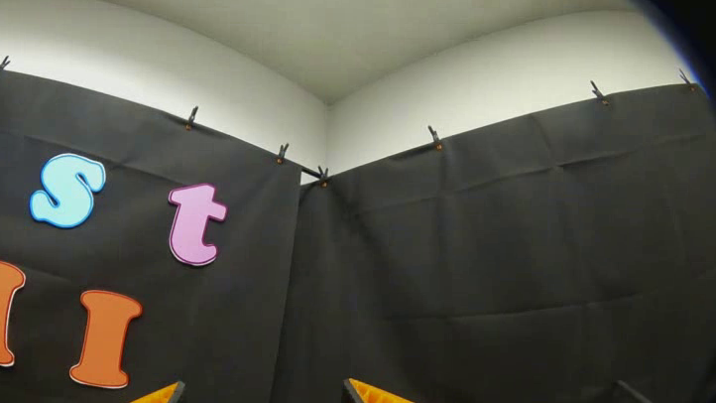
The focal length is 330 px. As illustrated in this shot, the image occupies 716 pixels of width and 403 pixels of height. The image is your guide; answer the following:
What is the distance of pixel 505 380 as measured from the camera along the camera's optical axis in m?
0.595

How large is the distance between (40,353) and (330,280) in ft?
3.172

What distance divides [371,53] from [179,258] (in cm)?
255.9

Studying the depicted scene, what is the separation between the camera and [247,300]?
36.28 inches

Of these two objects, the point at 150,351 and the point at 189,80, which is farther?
the point at 189,80

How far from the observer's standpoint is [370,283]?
102.5 centimetres

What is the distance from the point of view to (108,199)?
26.69 inches

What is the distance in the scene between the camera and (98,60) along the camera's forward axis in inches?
52.41

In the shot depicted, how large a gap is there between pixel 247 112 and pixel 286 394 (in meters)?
2.103

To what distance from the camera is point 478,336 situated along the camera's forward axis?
0.705 metres

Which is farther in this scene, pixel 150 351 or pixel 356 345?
pixel 356 345

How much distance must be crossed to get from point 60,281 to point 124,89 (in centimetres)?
154.4

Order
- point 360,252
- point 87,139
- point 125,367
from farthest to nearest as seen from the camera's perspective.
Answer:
point 360,252, point 87,139, point 125,367

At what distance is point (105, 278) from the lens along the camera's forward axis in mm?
586

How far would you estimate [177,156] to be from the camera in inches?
36.63

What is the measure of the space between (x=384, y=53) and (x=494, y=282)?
250.5cm

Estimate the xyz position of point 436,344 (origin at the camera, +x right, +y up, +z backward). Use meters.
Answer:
(0.236, -0.414, -0.763)

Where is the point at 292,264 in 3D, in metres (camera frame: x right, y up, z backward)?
(-0.257, -0.283, -1.217)

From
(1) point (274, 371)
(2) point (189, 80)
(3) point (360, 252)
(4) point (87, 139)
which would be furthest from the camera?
(2) point (189, 80)

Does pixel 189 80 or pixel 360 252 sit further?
pixel 189 80

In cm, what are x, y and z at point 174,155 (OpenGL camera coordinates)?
(-59.2, 19.4, -92.1)

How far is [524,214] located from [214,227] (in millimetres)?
927

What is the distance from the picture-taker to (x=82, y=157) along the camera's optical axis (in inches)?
25.73
